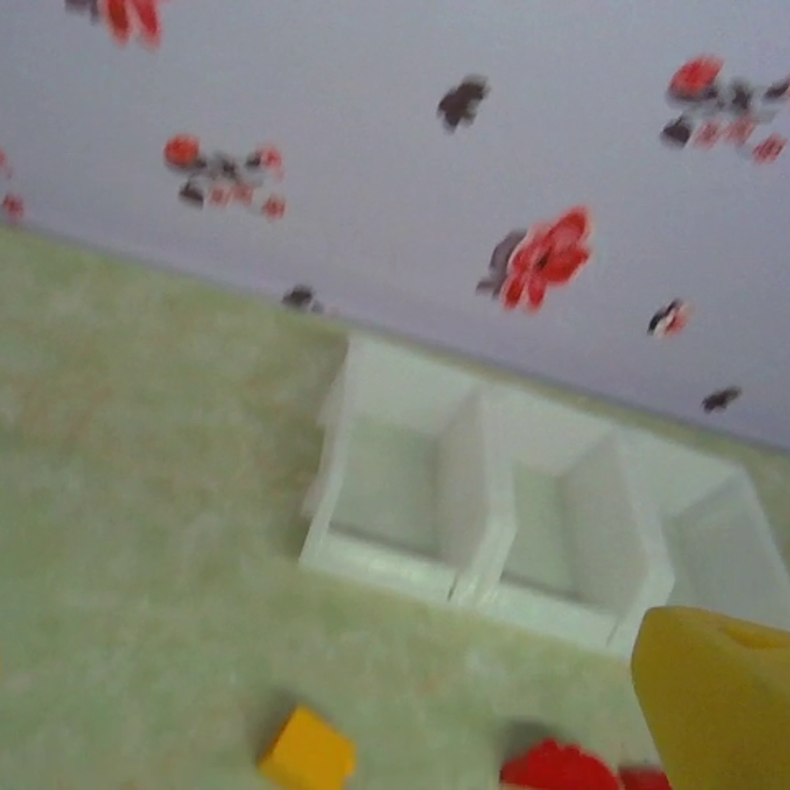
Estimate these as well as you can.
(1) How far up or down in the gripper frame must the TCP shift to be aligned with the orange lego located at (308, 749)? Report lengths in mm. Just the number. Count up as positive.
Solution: -266
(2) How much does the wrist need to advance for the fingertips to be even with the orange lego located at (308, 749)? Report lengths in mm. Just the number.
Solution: 142
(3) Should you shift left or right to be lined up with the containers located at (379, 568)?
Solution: right
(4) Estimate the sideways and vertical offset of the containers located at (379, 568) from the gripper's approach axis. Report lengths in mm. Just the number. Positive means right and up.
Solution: [43, -234]
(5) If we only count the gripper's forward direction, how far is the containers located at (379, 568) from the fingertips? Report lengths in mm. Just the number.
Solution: 247
